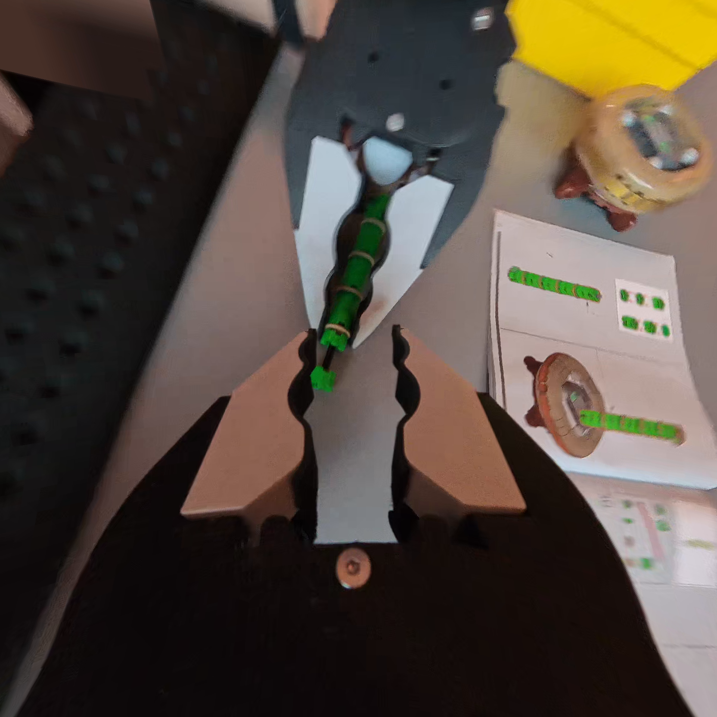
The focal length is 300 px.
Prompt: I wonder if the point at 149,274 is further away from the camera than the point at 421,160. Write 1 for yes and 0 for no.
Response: 1

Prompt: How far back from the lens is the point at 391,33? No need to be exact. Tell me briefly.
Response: Approximately 11cm.

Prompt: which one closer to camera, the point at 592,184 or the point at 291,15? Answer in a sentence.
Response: It looks like the point at 291,15 is nearer.

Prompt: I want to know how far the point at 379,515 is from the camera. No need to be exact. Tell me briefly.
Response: Looks like 18cm.

